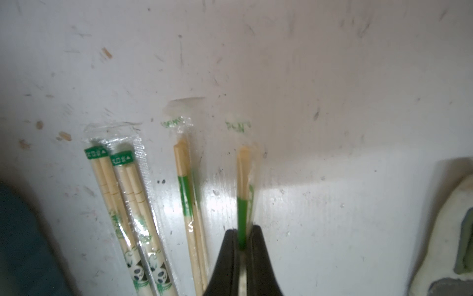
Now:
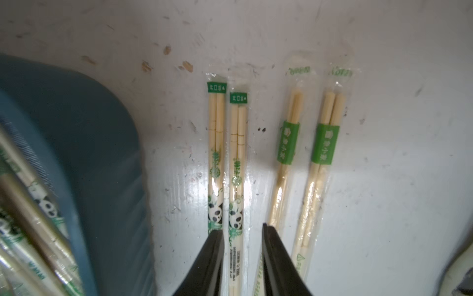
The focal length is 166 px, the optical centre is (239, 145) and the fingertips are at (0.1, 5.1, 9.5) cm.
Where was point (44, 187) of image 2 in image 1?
out of view
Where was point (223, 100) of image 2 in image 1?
[108, 163]
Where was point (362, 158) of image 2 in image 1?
[278, 191]
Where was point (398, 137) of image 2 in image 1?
[311, 163]
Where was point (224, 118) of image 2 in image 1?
[116, 179]
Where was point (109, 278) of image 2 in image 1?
out of view
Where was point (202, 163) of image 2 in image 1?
[110, 224]
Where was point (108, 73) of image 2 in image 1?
out of view
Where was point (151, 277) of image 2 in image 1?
out of view
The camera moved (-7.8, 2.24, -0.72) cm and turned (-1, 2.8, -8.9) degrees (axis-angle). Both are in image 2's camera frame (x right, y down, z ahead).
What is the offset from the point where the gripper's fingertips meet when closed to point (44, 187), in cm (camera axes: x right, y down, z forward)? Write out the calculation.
Match in image 1: out of view, so can't triangulate
Depth by eye ≈ 11.6 cm
Right of the camera ≈ -13.7 cm
Down from the camera ≈ 2.7 cm
From the fingertips = (right, down, depth) − fingertips = (-13.7, 2.7, 11.6) − (0.1, 5.1, 9.5) = (-13.8, -2.4, 2.1) cm
Is that point where the fingertips would close? no
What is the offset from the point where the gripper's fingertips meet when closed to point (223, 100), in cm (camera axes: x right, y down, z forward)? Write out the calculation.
Match in image 1: (108, 163)
Lens distortion: small
Without the rotation = (108, 163) rotated by (1, -2.8, 8.9) degrees = (93, 139)
Parallax in x = 93 − 223 = -130 px
Pixels from centre = 93 − 239 = -146 px
Depth = (focal length × move right − pixels from centre × move ahead) ÷ parallax = (166 × (-7.8) − (-146) × (-0.72)) ÷ (-130) = (-1294.8 − 105.12) ÷ (-130) = -1399.92 ÷ (-130) = 10.8 cm
Right of the camera ≈ -1.1 cm
Down from the camera ≈ -2.7 cm
From the fingertips = (right, down, depth) − fingertips = (-1.1, -2.7, 10.8) − (0.1, 5.1, 9.5) = (-1.2, -7.8, 1.3) cm
Is that point where the fingertips would close? no
